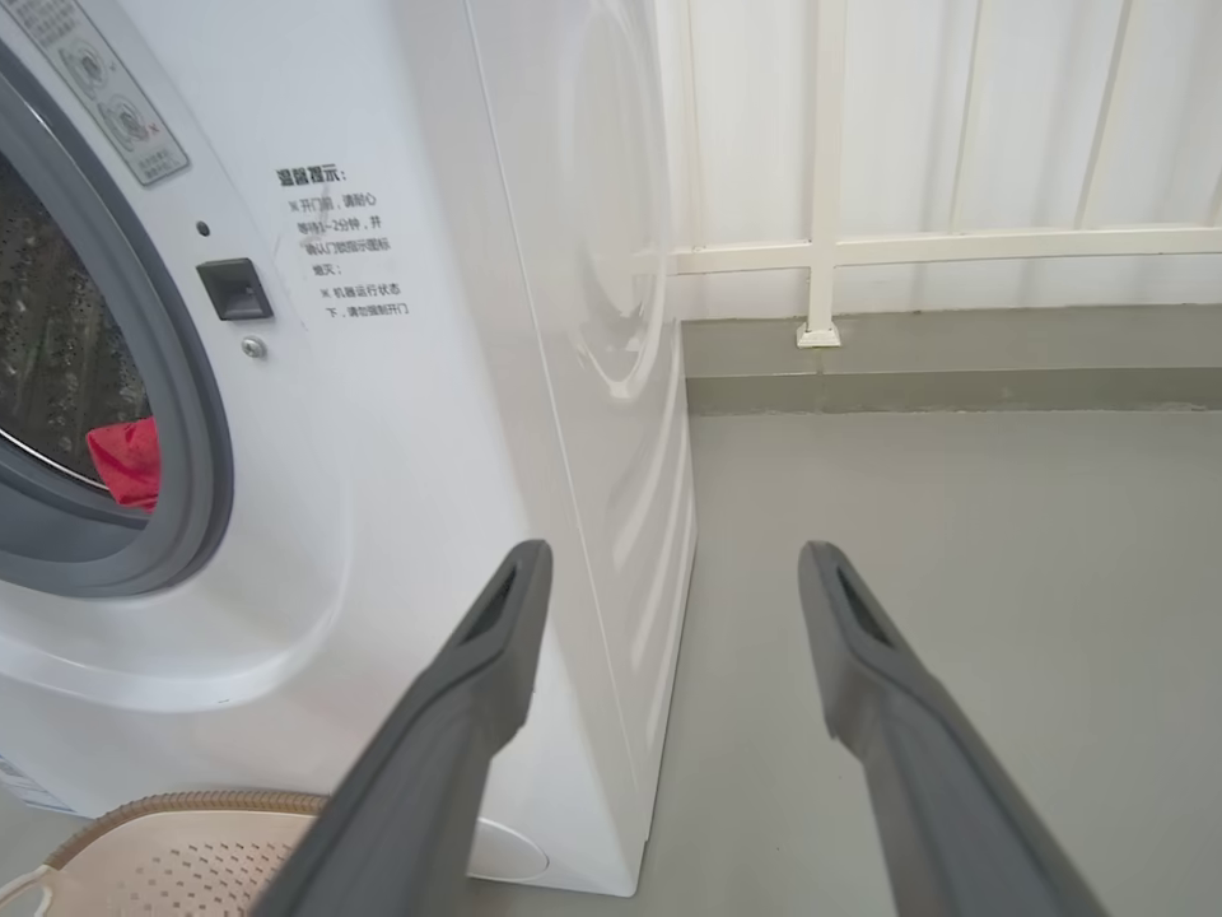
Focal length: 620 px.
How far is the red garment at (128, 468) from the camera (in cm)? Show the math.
Real size ≈ 4.7 cm
Opposite edges: (119, 424), (136, 505)
Size in pixels = √((136 - 119)² + (505 - 424)²) = 83 px
Distance from the camera = focal length × real size / size in pixels = 620 × 4.7 / 83 = 35.1 cm
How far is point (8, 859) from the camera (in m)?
0.512
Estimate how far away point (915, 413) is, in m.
0.915
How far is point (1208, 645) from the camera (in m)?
0.545
